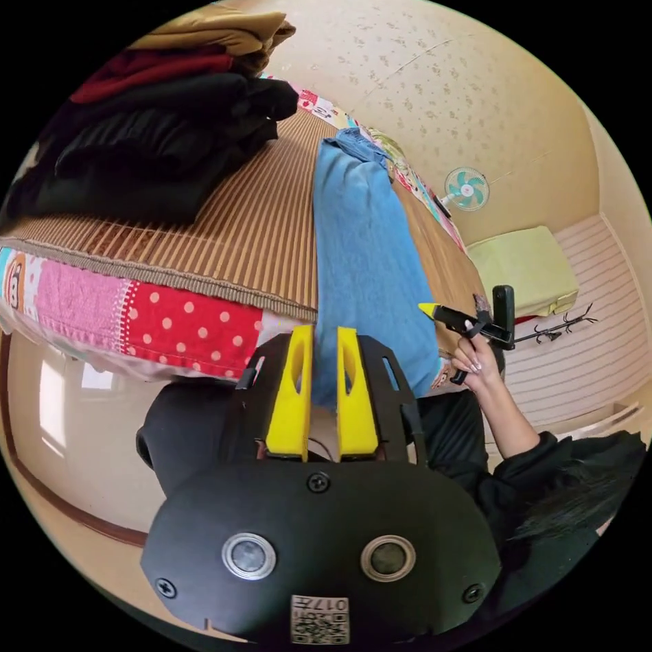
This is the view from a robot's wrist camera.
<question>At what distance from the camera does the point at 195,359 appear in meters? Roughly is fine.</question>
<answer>Approx. 0.16 m.</answer>
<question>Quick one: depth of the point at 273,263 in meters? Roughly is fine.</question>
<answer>Approx. 0.20 m.</answer>
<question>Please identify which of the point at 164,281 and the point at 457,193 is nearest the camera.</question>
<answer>The point at 164,281.</answer>
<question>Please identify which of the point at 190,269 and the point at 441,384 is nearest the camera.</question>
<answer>The point at 190,269.</answer>
